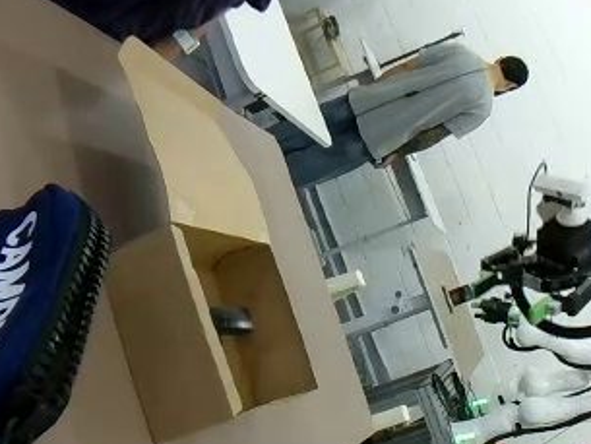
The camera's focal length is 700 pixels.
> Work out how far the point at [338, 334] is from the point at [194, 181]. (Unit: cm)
63
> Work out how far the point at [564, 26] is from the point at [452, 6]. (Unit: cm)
73
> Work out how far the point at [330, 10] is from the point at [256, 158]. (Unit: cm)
370
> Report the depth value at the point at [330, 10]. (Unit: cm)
463
